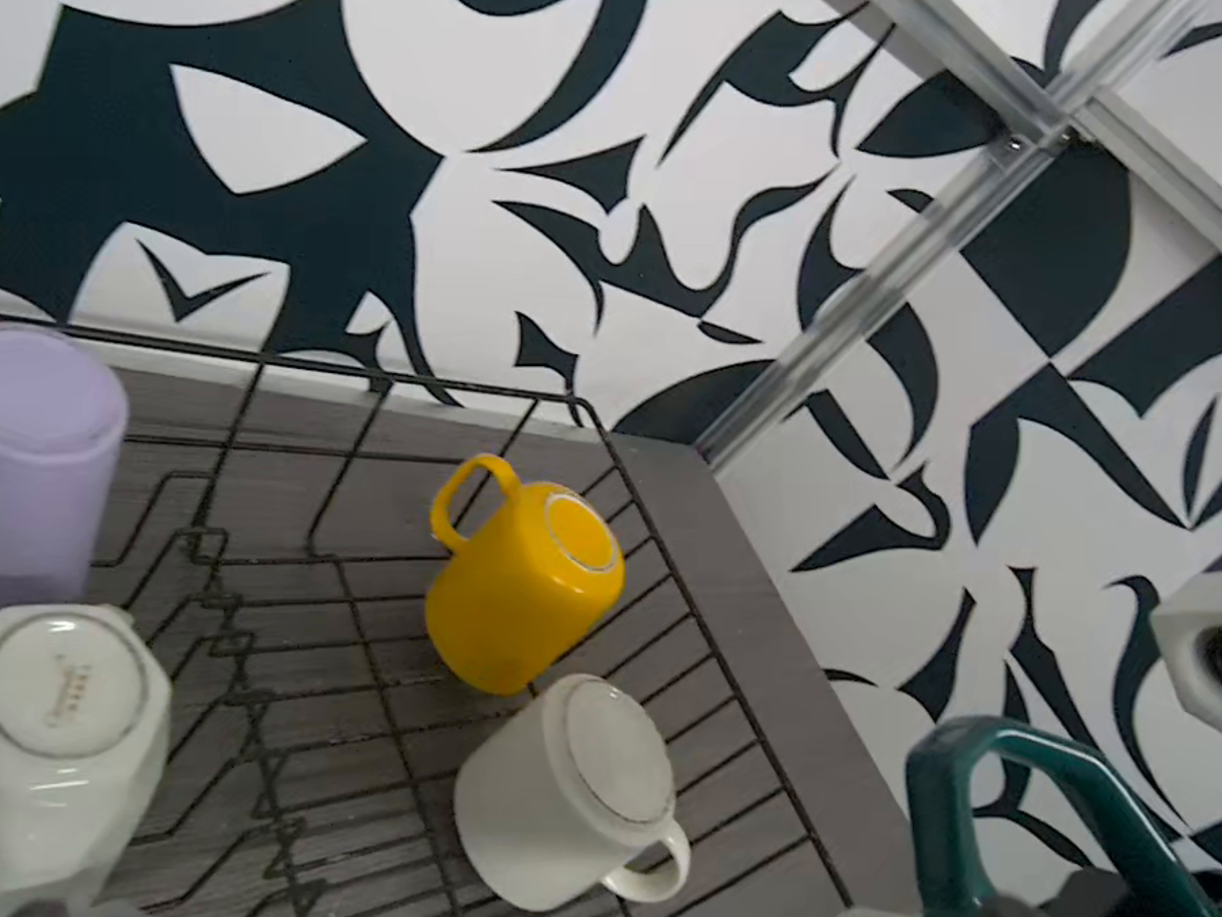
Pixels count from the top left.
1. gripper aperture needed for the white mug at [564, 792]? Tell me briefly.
Maybe 11.0 cm.
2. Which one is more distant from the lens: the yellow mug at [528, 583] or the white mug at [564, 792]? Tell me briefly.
It would be the yellow mug.
